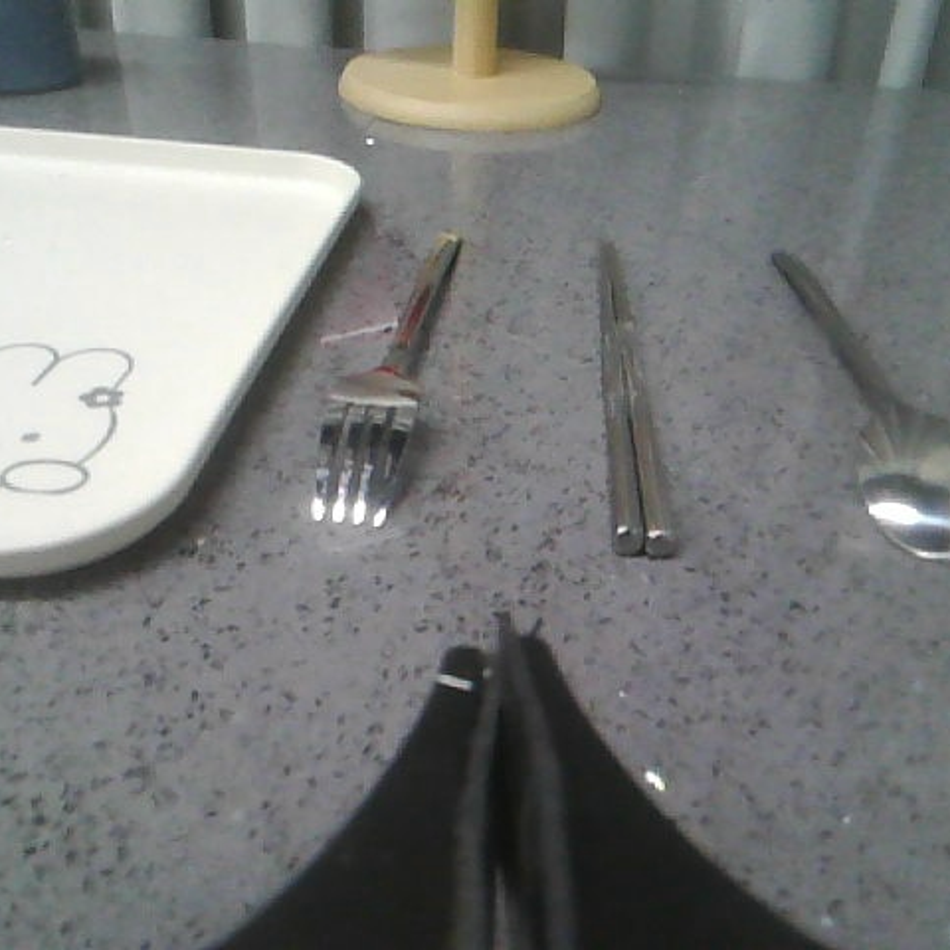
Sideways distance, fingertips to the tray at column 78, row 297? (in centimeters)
left by 13.7
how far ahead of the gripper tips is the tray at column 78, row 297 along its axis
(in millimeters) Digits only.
218
